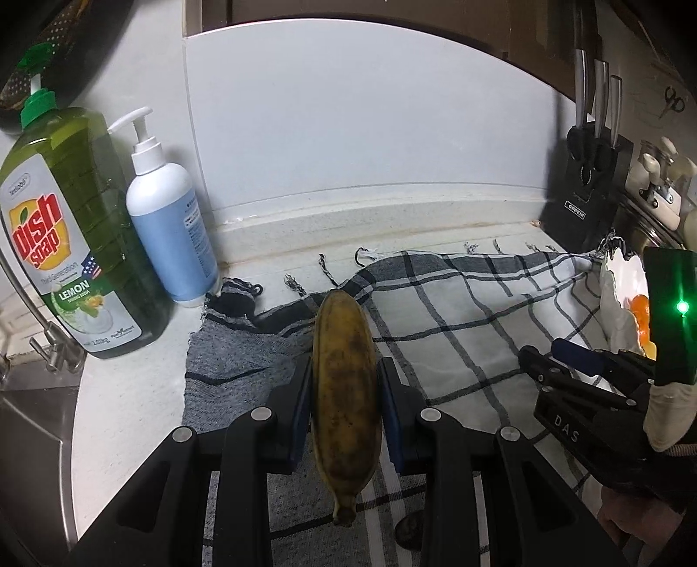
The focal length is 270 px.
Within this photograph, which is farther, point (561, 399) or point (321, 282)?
point (321, 282)

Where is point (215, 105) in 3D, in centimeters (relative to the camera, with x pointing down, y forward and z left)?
(-16.9, 17.3, 11.5)

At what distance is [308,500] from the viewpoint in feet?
0.418

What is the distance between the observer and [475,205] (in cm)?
32.5

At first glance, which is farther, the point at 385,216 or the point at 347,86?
the point at 385,216

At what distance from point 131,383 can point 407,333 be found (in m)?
0.250

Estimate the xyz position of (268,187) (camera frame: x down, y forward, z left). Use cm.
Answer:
(-11.1, 25.1, 7.9)

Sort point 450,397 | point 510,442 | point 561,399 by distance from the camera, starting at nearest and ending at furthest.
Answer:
1. point 510,442
2. point 561,399
3. point 450,397

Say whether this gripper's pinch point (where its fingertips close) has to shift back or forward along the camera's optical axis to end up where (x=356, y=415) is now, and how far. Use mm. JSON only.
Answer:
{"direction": "back", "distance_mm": 39}

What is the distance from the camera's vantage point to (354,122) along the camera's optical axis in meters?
0.226

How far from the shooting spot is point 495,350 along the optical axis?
0.205m

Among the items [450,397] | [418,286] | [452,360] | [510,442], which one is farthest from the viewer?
[418,286]

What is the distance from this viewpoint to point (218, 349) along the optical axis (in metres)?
0.193

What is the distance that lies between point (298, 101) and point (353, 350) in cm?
22.3

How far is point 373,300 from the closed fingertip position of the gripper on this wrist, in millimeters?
120

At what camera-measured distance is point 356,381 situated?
99 millimetres

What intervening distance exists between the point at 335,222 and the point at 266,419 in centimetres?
24.3

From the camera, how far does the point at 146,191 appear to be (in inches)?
5.73

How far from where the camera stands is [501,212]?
346 mm

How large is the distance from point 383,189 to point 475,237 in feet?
0.481

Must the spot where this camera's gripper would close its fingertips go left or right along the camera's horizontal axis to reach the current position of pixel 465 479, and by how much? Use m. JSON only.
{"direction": "right", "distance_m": 0.030}

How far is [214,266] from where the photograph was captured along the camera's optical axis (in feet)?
0.773

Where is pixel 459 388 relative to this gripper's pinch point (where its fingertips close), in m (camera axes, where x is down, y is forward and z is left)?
(0.035, 0.051, -0.087)

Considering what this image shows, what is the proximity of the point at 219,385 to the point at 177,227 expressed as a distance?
125mm

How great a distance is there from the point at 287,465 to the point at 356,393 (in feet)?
0.133

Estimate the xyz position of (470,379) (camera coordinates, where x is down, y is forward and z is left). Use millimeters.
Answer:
(65, 186, -98)

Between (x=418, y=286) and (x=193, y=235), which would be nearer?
(x=193, y=235)
